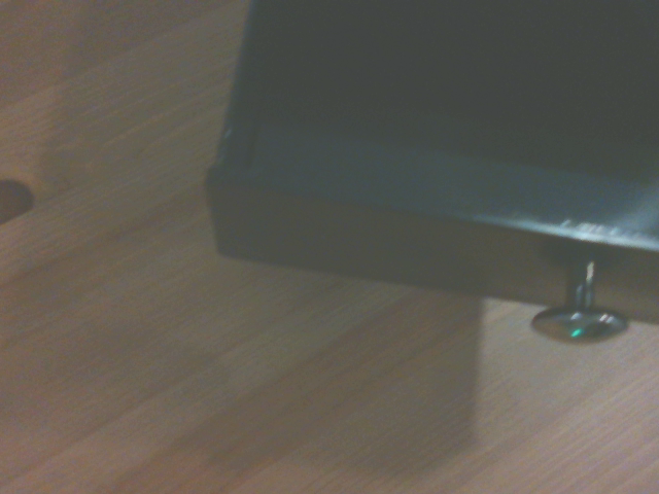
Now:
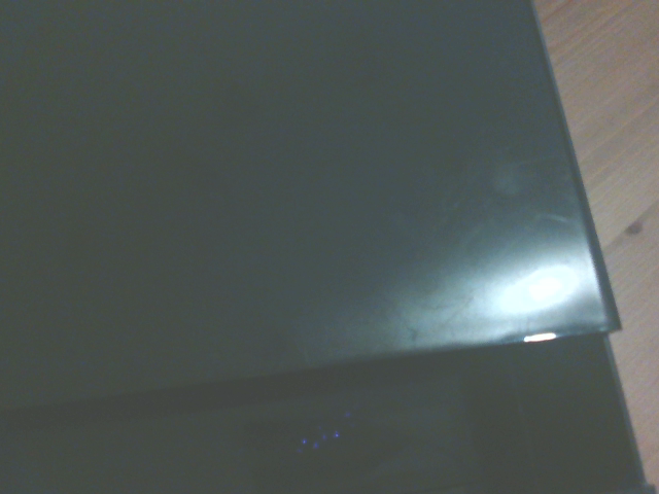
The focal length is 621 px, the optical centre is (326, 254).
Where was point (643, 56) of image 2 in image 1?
out of view
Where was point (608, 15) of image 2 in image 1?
out of view
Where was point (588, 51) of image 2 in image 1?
out of view
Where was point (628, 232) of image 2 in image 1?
out of view
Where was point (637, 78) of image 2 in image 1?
out of view
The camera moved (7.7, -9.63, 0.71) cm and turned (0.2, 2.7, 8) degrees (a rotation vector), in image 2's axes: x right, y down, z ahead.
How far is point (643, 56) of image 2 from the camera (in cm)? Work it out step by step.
In image 1: out of view, so can't triangulate
Estimated depth ~ 34.3 cm
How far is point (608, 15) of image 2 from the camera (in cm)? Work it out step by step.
In image 1: out of view, so can't triangulate
Estimated depth ~ 34.7 cm
